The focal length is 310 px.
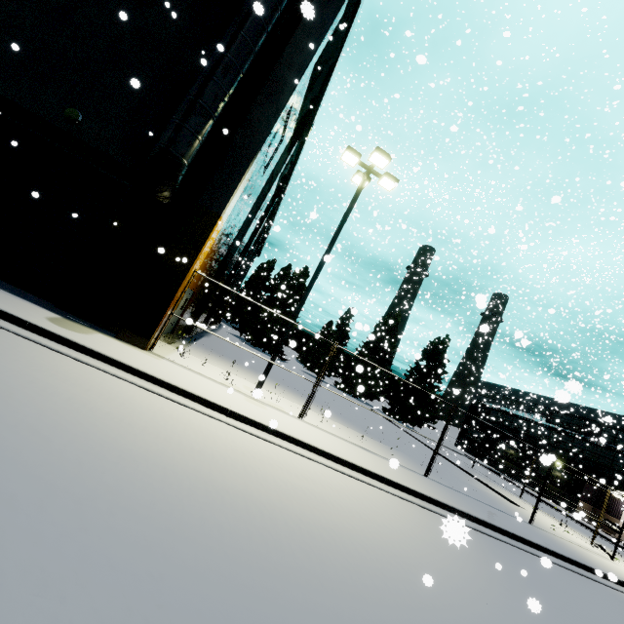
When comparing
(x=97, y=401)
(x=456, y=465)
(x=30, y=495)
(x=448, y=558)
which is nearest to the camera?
(x=30, y=495)

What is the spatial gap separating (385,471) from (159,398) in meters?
7.08

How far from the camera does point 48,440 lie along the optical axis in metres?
3.91

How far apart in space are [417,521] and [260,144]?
39.8ft

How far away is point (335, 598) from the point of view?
3.68m

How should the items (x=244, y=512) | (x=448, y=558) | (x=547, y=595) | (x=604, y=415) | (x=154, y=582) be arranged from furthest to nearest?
(x=604, y=415) > (x=547, y=595) > (x=448, y=558) > (x=244, y=512) > (x=154, y=582)

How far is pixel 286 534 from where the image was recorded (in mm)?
4441

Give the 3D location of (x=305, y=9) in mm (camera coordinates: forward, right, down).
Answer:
(2152, -44, -2088)

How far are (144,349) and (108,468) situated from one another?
6.40 metres

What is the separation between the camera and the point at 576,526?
77.1 feet

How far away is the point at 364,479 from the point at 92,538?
23.5 ft

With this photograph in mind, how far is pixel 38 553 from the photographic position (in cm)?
253

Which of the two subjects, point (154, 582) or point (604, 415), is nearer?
point (154, 582)

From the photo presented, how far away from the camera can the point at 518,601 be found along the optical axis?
606 cm

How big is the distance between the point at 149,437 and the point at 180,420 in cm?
131

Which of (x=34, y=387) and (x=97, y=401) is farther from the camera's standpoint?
(x=97, y=401)

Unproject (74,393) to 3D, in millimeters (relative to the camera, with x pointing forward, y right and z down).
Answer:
(5445, -4144, 1421)

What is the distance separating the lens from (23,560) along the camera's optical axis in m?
2.43

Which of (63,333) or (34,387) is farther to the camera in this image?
(63,333)

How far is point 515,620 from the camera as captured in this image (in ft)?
17.3

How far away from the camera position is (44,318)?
7.91 m

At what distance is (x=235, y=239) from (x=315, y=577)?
18.9m

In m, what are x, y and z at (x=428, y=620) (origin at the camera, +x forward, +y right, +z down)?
(4.12, 1.54, 4.08)
